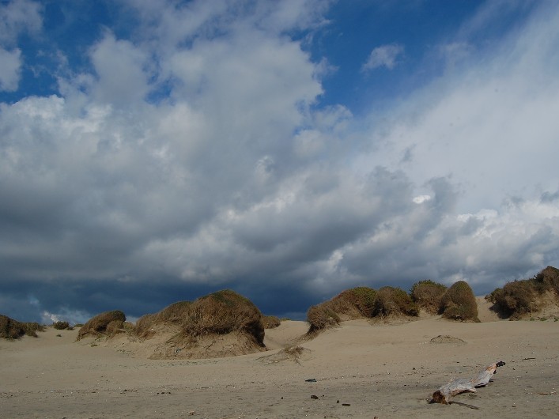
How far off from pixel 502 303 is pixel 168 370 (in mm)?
21358

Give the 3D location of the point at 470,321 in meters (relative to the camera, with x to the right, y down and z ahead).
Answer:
(11.18, 6.58, 24.42)

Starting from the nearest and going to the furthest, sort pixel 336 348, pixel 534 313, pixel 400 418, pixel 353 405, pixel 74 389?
pixel 400 418 < pixel 353 405 < pixel 74 389 < pixel 336 348 < pixel 534 313

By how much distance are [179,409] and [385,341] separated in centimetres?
1302

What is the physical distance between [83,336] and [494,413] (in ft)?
88.0

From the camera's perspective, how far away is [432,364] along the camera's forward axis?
47.8 feet

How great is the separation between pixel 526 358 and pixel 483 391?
701 cm

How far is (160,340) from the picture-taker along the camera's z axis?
924 inches

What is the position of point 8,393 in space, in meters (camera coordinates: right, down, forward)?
(-8.40, 5.71, 13.30)

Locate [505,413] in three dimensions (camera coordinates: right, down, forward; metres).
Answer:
(3.81, 3.43, 6.99)

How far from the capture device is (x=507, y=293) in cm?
2636

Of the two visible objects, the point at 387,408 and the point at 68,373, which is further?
the point at 68,373

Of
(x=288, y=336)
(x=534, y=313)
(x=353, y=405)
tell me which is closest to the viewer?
(x=353, y=405)

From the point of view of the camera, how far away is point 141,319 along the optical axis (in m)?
25.4

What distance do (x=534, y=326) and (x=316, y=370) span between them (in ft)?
41.2

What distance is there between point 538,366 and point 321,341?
10.5 meters

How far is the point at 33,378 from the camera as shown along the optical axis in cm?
1618

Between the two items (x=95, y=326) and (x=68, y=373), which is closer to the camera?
(x=68, y=373)

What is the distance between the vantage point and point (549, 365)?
12.7 metres

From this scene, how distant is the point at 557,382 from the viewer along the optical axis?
376 inches

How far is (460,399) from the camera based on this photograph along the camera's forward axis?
821 cm

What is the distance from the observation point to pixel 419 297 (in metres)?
28.8

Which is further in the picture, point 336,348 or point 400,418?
point 336,348
